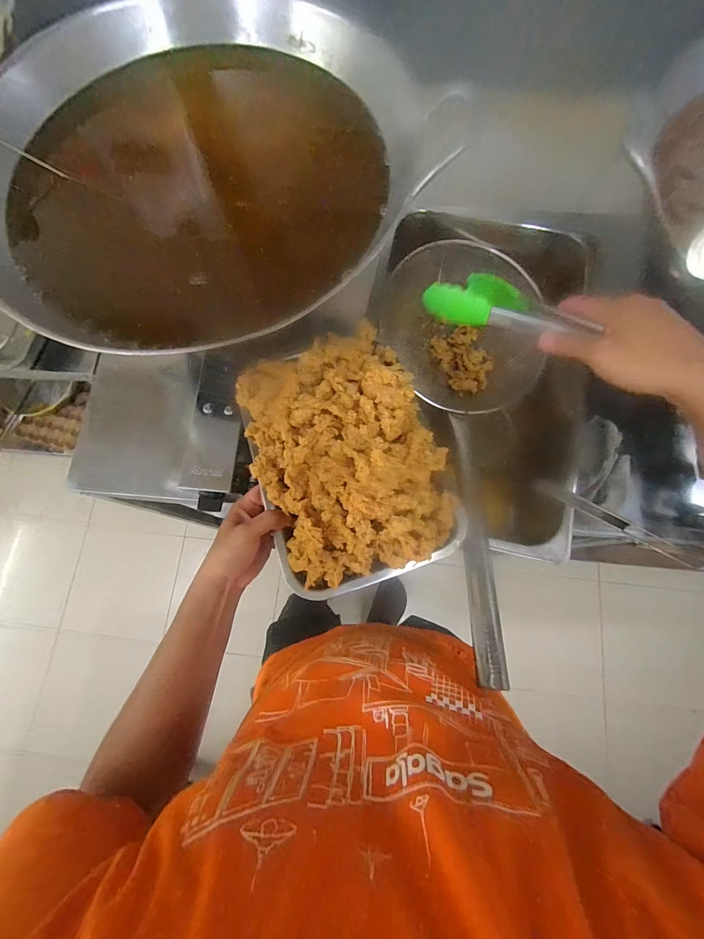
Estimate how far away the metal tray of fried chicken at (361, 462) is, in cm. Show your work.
Endpoints: (312, 345), (389, 579)
Real size ≈ 26.7 cm
Apparent size = √((389 - 312)² + (579 - 345)²) = 246 px
Focal length ≈ 370 px
Distance from the camera = focal length · real size / apparent size = 370 · 26.7 / 246 = 40.2 cm
